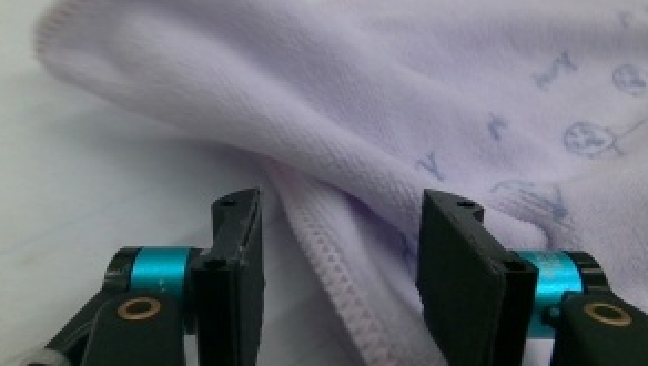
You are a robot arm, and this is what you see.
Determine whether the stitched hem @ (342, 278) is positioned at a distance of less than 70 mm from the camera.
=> No
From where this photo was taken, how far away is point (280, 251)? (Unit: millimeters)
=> 106
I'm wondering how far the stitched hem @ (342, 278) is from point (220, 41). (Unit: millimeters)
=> 56
